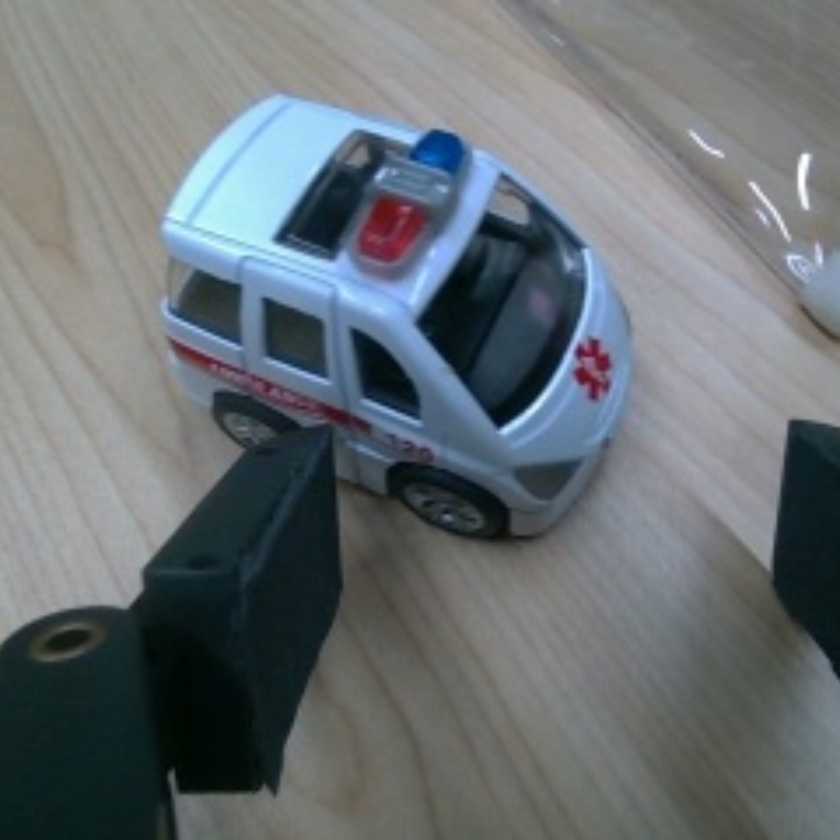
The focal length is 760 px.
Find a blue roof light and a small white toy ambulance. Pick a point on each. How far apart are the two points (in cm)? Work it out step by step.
Blue roof light: pixel (439, 148), depth ≈ 9.7 cm
Small white toy ambulance: pixel (390, 306), depth ≈ 8.8 cm
Gap across the image ≈ 2.2 cm
Depth gap = 9.7 - 8.8 = 0.9 cm
Total distance = √(gap across the image² + depth gap²) = √(2.2² + 0.9²) = 2.4 cm
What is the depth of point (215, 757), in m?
0.064
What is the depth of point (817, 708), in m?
0.100
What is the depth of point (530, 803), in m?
0.094
